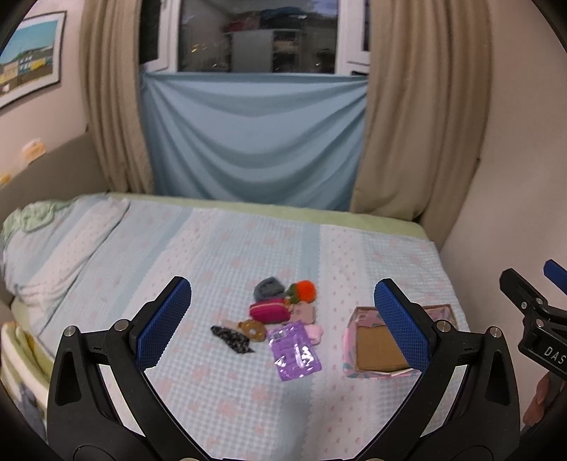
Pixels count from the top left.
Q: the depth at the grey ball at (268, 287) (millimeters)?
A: 626mm
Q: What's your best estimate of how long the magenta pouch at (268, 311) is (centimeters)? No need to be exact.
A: 11cm
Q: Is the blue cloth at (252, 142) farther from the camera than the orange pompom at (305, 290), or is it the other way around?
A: the blue cloth
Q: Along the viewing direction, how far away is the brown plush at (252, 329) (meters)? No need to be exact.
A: 0.54m
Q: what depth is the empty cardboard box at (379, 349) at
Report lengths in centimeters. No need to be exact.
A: 48cm
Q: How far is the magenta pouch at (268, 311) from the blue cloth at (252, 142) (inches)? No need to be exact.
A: 31in
